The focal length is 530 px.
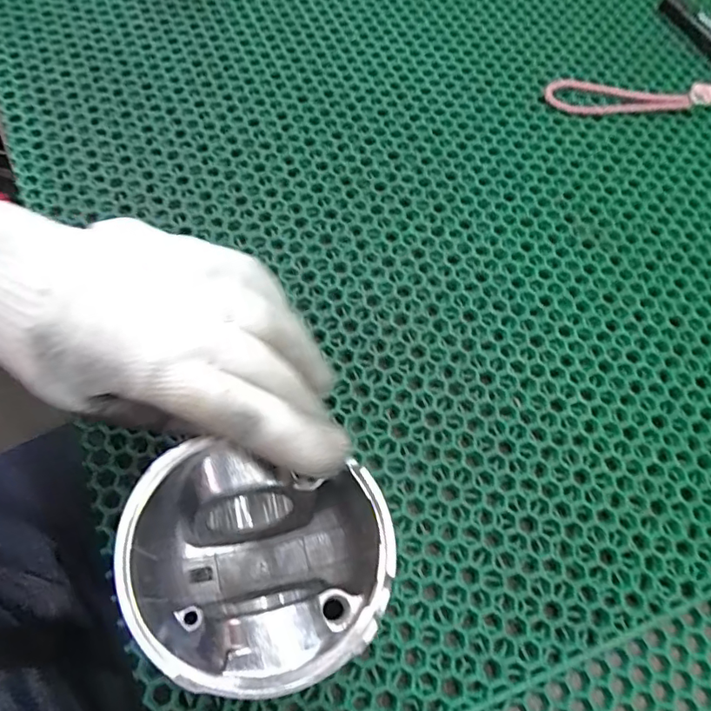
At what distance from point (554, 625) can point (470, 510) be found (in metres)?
0.067

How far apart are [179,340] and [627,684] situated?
0.263m

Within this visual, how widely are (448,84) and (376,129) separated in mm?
79

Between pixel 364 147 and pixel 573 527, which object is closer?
pixel 573 527

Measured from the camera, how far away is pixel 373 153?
390mm

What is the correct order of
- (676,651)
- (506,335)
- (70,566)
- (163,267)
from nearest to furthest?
(163,267) < (676,651) < (506,335) < (70,566)

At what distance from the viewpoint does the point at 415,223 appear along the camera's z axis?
1.196ft

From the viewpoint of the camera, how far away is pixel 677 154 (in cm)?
42.7

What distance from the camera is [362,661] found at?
23.4 cm

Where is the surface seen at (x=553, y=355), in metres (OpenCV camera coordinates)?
(0.118, 0.002, 0.331)

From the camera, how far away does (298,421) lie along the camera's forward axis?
18.4 cm

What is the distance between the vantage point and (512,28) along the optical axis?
0.483m

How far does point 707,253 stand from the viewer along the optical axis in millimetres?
386

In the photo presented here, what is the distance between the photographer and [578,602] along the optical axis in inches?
10.36

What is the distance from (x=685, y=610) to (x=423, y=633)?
135 mm

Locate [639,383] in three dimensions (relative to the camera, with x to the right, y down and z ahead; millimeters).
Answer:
(167, 19, 330)

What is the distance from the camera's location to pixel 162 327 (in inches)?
7.64

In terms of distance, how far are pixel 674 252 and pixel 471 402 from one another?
7.41 inches

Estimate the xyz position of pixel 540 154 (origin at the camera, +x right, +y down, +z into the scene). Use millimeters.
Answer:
(131, -143, 412)

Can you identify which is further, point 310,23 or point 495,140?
point 310,23

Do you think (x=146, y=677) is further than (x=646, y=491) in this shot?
No

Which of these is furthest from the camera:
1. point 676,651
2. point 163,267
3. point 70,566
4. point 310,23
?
point 310,23

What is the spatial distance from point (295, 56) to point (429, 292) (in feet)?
0.750
